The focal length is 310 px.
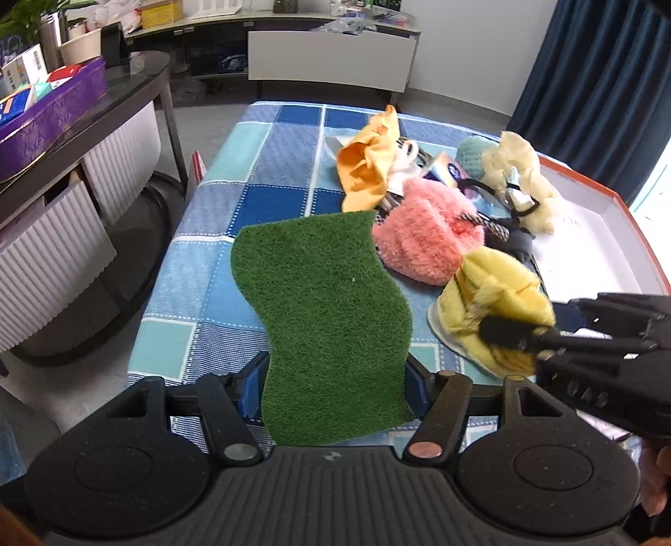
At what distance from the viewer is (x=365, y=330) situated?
5.18 inches

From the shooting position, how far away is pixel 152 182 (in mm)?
830

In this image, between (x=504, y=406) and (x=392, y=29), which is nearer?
(x=504, y=406)

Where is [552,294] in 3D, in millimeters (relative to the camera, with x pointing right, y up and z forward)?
(201, -6, 239)

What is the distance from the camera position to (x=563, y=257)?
271 millimetres

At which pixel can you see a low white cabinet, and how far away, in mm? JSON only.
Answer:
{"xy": [331, 59], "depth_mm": 929}

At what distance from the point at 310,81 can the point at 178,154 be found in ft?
2.092

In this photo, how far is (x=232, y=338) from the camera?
188mm

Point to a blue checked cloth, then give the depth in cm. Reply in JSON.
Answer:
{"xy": [269, 177], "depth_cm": 28.6}

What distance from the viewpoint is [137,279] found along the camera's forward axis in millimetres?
640

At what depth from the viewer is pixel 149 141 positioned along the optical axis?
1.570 feet

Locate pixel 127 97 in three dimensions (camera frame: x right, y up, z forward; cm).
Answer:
(-28.2, 25.9, 29.8)

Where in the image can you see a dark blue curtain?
(596, 63)

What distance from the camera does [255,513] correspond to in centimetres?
4.2

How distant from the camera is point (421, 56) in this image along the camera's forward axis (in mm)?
1247

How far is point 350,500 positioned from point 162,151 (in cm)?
125.9

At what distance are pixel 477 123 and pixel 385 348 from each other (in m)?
1.761

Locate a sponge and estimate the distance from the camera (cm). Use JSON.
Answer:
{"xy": [323, 319], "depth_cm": 12.9}

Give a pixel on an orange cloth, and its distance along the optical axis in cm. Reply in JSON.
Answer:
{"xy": [369, 168], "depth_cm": 22.4}

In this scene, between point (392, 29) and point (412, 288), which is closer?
point (412, 288)

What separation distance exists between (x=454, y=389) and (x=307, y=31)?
3.938ft

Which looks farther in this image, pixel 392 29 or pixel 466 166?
pixel 392 29
